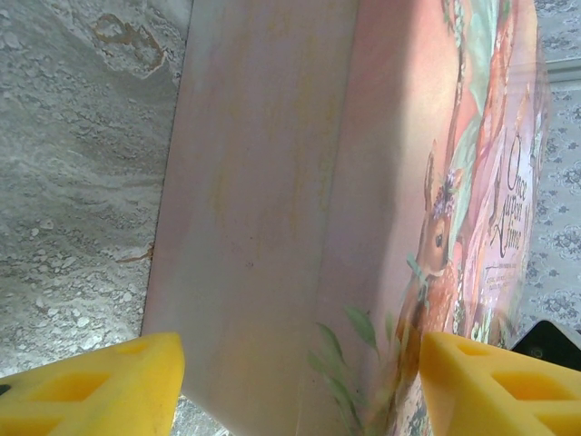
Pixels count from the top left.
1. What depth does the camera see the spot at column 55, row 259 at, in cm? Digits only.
10.2
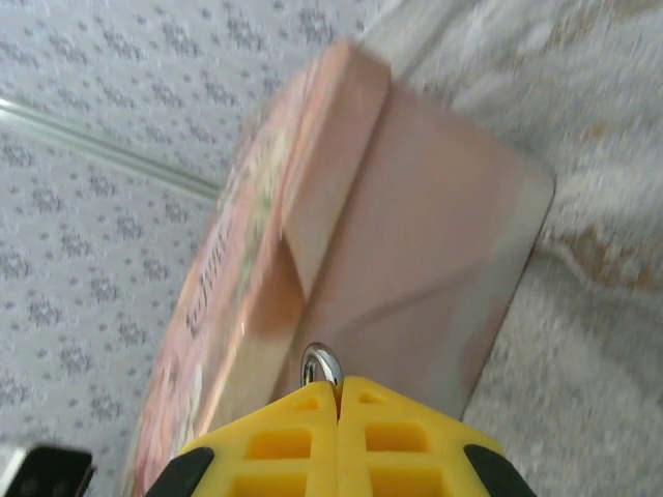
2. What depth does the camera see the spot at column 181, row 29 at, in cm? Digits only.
47.4
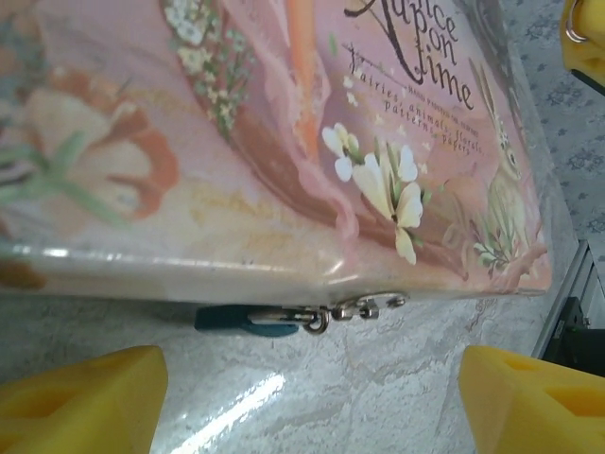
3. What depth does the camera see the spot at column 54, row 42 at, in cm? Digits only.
4.5
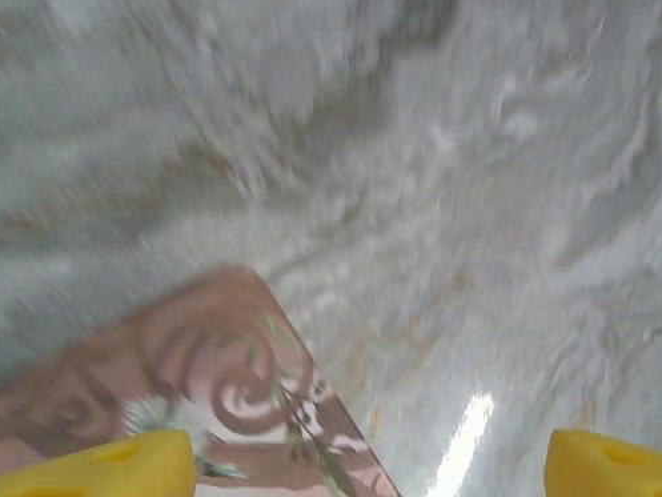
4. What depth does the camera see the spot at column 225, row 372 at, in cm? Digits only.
18.5
